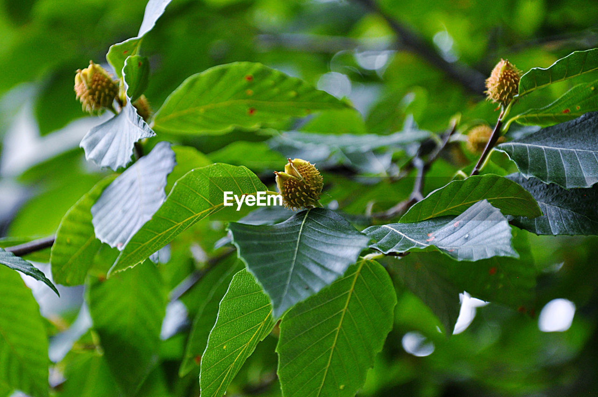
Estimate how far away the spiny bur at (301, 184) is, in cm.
88.5
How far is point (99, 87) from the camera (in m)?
0.927
